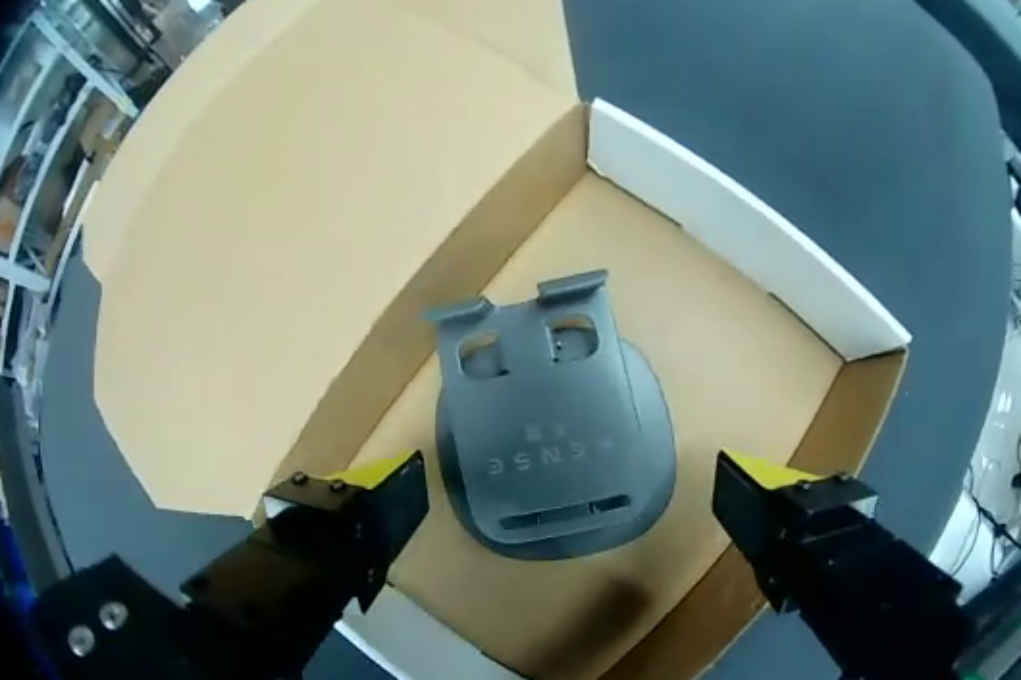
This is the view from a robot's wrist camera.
the grey metal phone stand depth:
12.4 cm
true width of the grey metal phone stand:
8.3 cm
Euclidean distance the grey metal phone stand at column 553, row 418 to the box at column 403, row 135:
10.4 cm
